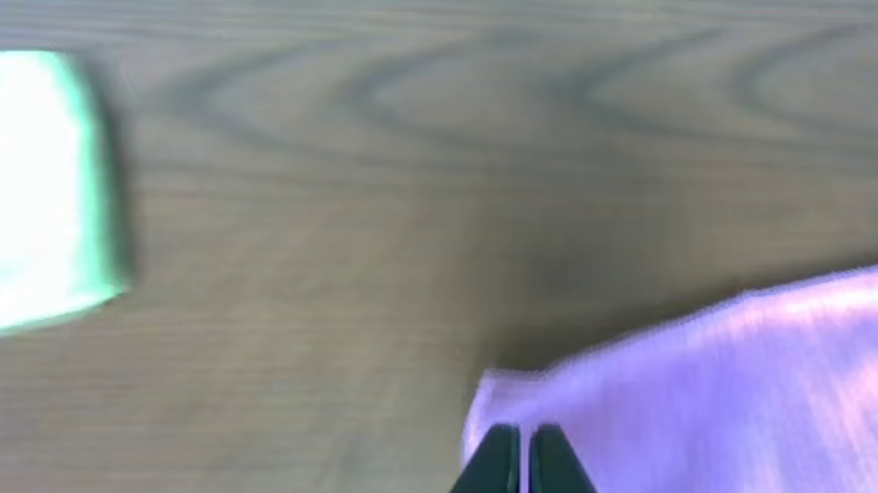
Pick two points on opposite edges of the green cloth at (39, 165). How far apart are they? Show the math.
Physical size: about 12.3 cm
Endpoints: (39, 52), (39, 320)
Apparent size = 320 - 52 = 268 px
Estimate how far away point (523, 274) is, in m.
0.264
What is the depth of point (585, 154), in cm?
29.0
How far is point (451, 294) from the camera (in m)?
0.260
